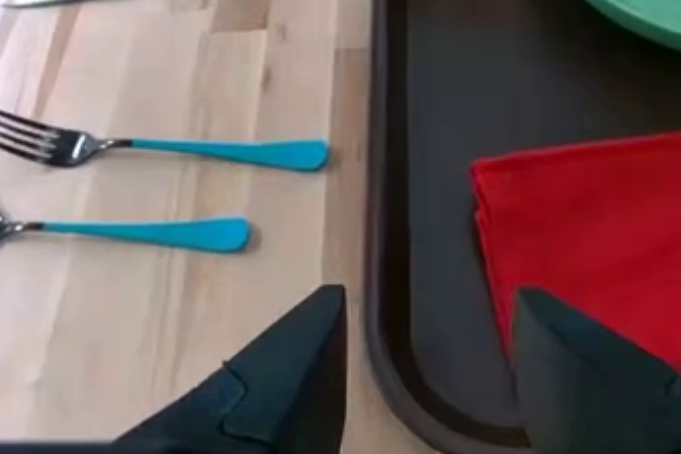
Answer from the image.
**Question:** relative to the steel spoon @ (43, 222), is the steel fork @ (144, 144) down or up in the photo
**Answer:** Up

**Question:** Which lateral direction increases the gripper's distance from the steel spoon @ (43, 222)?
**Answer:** Right

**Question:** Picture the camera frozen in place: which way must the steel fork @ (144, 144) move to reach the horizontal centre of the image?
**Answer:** Right

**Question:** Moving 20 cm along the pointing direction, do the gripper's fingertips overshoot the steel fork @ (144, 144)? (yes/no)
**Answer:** No

